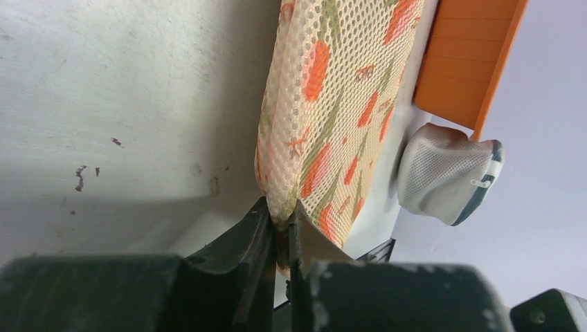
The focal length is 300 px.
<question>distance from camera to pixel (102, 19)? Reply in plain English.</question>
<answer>The range from the camera to pixel (102, 19) is 3.4 inches.</answer>
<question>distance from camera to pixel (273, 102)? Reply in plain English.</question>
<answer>The range from the camera to pixel (273, 102) is 4.3 inches.</answer>
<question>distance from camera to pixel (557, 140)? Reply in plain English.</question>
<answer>The range from the camera to pixel (557, 140) is 25.8 inches.</answer>
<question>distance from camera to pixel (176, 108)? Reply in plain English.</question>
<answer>The range from the camera to pixel (176, 108) is 4.7 inches.</answer>
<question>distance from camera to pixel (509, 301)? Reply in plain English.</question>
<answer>The range from the camera to pixel (509, 301) is 26.3 inches.</answer>
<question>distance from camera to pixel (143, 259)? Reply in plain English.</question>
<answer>The range from the camera to pixel (143, 259) is 1.3 inches.</answer>
